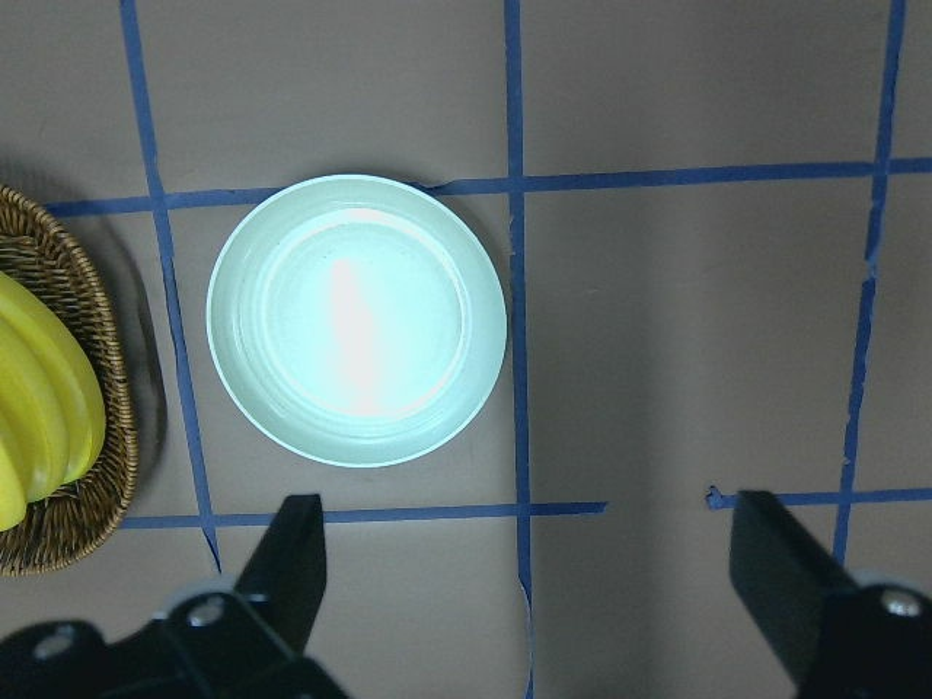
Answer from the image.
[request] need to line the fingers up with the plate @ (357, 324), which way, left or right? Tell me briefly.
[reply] Left, judging by the image.
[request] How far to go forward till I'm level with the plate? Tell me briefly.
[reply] Roughly 12.2in ahead of the tips.
